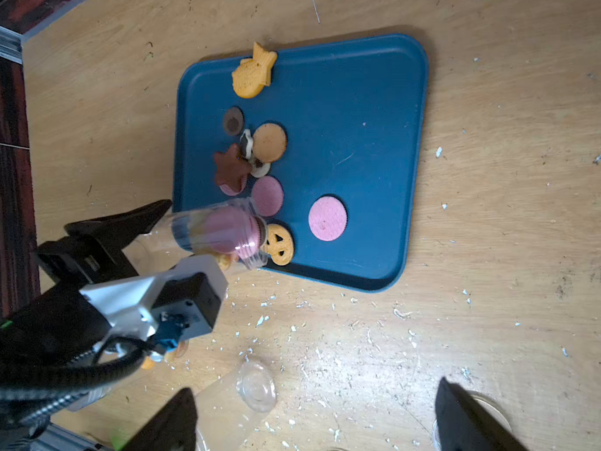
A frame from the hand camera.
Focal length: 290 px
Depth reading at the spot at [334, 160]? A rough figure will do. It's roughly 30 cm from the lens.
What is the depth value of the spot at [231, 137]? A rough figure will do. It's about 36 cm away.
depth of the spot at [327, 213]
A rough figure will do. It's roughly 30 cm from the lens.
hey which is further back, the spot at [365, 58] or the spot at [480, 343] The farther one is the spot at [365, 58].
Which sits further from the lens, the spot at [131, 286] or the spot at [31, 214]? The spot at [31, 214], by depth.
